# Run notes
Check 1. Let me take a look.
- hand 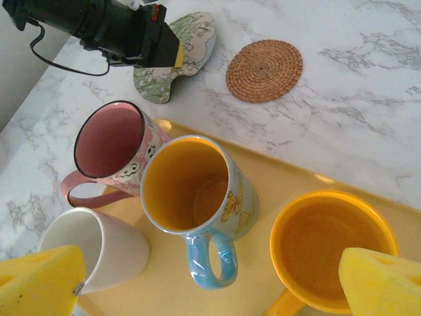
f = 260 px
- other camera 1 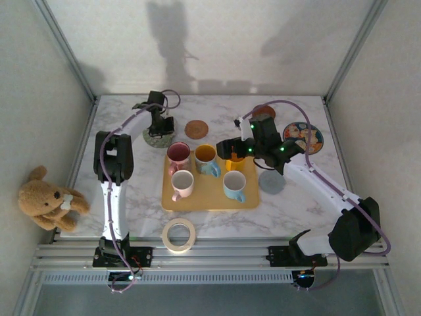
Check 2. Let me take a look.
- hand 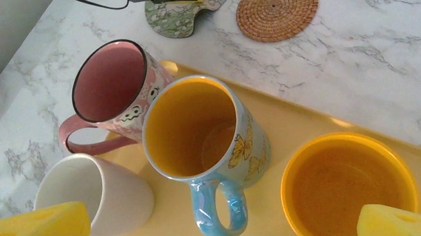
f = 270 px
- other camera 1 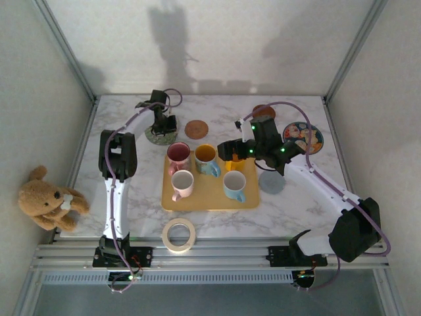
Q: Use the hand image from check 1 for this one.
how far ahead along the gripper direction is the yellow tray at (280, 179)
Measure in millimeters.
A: 196 millimetres
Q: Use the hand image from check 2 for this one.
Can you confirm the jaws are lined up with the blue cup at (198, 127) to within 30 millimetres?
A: No
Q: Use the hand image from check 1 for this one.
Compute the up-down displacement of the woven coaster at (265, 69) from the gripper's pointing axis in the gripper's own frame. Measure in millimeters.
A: 35 millimetres up
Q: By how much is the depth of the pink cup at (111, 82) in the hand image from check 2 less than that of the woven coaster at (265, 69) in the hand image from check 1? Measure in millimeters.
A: 75 millimetres
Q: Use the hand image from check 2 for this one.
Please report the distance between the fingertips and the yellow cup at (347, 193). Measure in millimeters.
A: 199 millimetres
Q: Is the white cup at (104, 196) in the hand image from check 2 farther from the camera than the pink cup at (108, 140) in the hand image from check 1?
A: No
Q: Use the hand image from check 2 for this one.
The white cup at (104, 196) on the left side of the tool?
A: Yes
